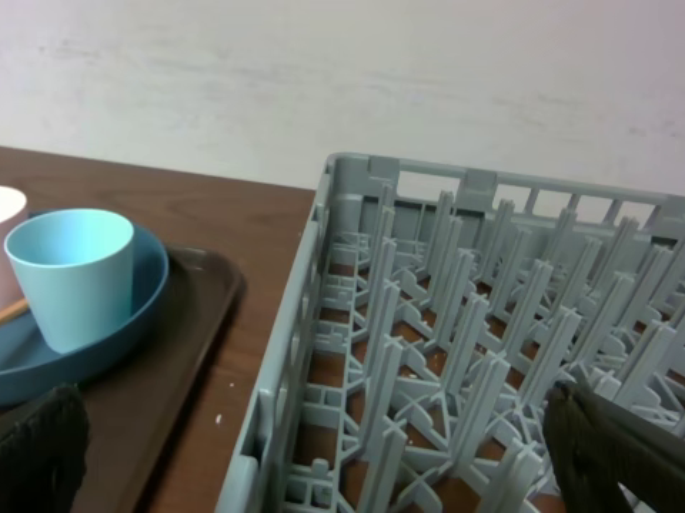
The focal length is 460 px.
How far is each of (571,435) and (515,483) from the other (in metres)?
0.124

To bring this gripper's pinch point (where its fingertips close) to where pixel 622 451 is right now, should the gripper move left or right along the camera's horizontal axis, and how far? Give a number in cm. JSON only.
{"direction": "right", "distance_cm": 5.2}

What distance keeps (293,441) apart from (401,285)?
20.5cm

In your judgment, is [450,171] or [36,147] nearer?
[450,171]

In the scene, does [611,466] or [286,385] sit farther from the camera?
[286,385]

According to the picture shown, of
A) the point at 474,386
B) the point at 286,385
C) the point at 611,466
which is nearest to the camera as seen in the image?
the point at 611,466

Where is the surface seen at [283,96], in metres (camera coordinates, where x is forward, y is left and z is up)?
(0.566, 0.074, 0.198)

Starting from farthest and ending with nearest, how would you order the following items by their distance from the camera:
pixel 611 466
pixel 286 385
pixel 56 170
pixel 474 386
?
pixel 56 170
pixel 474 386
pixel 286 385
pixel 611 466

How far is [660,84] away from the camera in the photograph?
20.95 inches

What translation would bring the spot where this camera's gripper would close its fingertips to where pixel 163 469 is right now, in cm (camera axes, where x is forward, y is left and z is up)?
(16.1, 9.4, -8.7)

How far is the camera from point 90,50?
0.554 m

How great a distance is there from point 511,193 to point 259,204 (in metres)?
0.308

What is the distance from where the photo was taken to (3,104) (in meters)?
0.597

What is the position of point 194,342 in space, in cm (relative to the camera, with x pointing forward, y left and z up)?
(34.3, 11.2, -6.5)

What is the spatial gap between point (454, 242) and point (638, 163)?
1.124 feet

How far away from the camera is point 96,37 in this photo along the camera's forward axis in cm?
54.8

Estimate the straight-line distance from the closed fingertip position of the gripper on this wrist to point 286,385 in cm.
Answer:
12.5

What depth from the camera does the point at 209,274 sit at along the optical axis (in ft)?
1.377

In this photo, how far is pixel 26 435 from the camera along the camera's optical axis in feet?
0.238

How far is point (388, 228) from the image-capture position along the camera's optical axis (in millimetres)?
383

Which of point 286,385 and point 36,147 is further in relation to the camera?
point 36,147

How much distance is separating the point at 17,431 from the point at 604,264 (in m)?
0.459

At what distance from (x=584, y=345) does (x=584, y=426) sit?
0.304 m

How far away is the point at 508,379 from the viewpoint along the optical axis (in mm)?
349

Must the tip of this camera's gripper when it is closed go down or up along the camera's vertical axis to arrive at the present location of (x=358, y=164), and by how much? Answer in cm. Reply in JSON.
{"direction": "up", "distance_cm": 12.3}

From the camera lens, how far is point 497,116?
1.836ft

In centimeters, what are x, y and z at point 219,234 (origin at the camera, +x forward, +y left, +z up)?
(49.2, 13.4, 2.4)
